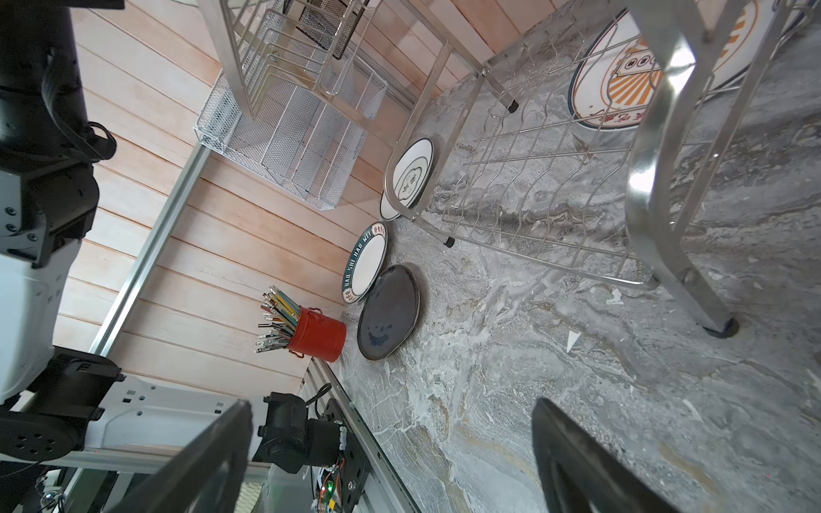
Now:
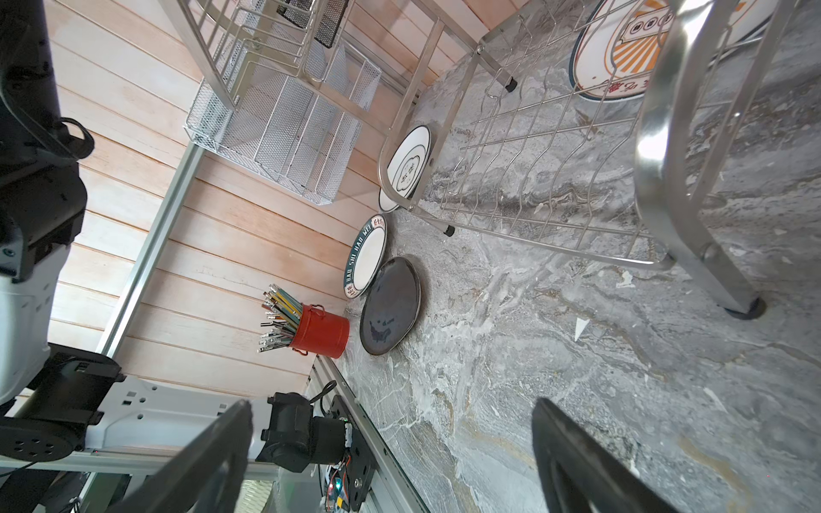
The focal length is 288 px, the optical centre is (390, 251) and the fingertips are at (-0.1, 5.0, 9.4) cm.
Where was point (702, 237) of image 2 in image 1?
[683, 262]
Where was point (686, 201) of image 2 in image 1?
[669, 229]
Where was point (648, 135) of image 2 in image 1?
[637, 172]
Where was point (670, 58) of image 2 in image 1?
[657, 109]
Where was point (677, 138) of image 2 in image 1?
[663, 176]
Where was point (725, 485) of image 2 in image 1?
[699, 489]
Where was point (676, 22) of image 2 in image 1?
[664, 76]
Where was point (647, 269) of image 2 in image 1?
[634, 288]
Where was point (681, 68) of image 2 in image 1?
[667, 119]
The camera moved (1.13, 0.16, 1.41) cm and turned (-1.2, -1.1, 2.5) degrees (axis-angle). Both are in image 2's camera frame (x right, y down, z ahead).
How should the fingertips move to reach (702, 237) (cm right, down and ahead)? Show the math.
In image 1: (683, 262)
Lens distortion: small
Corrected for the turn = (683, 262) rotated by (1.2, 1.1, -2.5) degrees = (695, 243)
Disparity in x = 695 − 702 = -7 px, too small to triangulate
Estimated depth ≈ 12.7 cm
Right of the camera = (x − centre x) × depth ÷ focal length = (702 − 390) × 12.7 ÷ 288 = 13.8 cm
Down from the camera = (y − centre y) × depth ÷ focal length = (237 − 251) × 12.7 ÷ 288 = -0.6 cm
Offset = (right, down, depth) − fingertips = (13.8, -0.6, 12.7) − (-0.1, 5.0, 9.4) = (13.9, -5.6, 3.3) cm
Is that point where the fingertips would close? no
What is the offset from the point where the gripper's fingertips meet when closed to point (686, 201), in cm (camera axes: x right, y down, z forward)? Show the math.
In image 1: (669, 229)
Lens distortion: small, but non-square pixels can throw off triangulation
Estimated depth ≈ 11.5 cm
Right of the camera = (x − centre x) × depth ÷ focal length = (686 − 390) × 11.5 ÷ 288 = 11.8 cm
Down from the camera = (y − centre y) × depth ÷ focal length = (201 − 251) × 11.5 ÷ 288 = -2.0 cm
Offset = (right, down, depth) − fingertips = (11.8, -2.0, 11.5) − (-0.1, 5.0, 9.4) = (11.9, -7.0, 2.1) cm
Is that point where the fingertips would close? no
